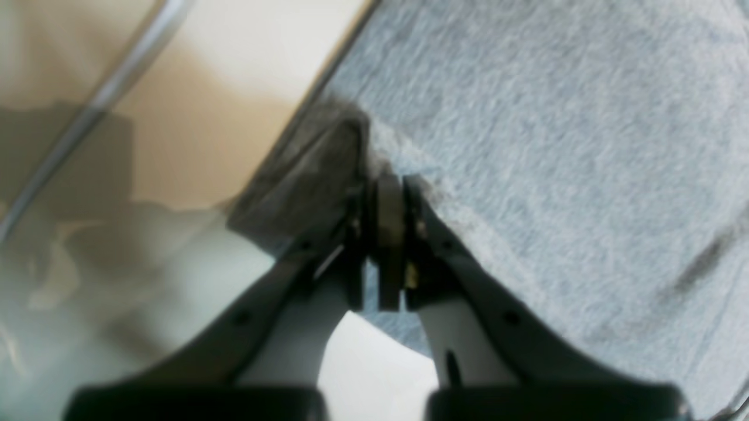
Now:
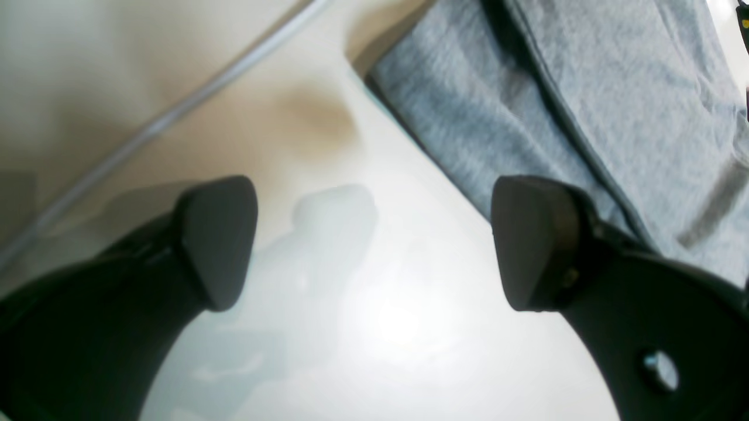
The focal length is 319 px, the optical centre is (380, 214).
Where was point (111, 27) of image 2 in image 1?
out of view
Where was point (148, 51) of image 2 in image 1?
out of view
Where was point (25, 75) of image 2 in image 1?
out of view
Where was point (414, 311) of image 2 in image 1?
[358, 368]
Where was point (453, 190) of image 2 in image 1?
hidden
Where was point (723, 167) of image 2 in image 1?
out of view
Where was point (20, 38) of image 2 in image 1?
out of view
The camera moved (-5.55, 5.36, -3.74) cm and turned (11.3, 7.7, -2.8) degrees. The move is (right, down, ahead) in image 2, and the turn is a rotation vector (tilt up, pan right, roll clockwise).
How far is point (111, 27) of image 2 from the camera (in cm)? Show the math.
Match in image 1: out of view, so can't triangulate
Estimated depth ≈ 11.7 cm
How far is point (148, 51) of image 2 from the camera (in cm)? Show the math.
Match in image 1: out of view, so can't triangulate
Estimated depth ≈ 12.2 cm
